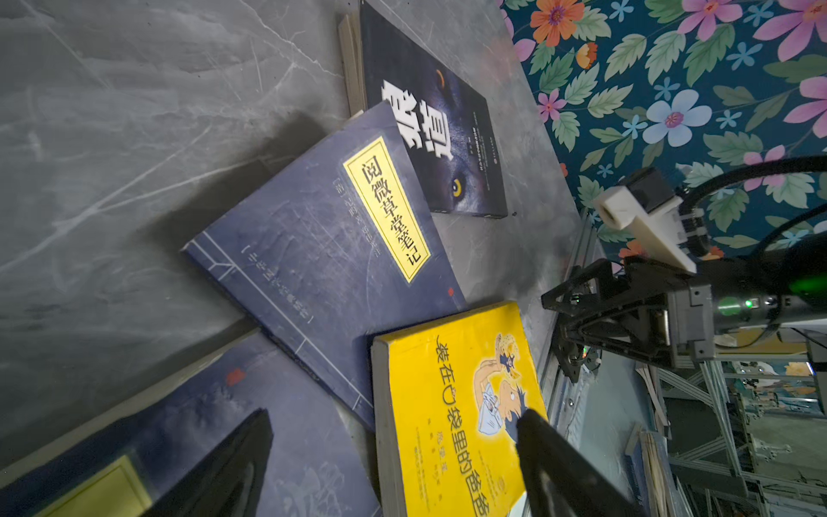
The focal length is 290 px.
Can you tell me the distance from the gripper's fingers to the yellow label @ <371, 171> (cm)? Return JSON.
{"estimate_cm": 14.1}
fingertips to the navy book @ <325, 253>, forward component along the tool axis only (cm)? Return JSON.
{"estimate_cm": 8.6}
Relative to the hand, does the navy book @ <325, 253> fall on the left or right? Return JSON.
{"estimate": "left"}
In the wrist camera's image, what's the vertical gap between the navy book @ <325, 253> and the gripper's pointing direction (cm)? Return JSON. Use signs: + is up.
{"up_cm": 1.7}
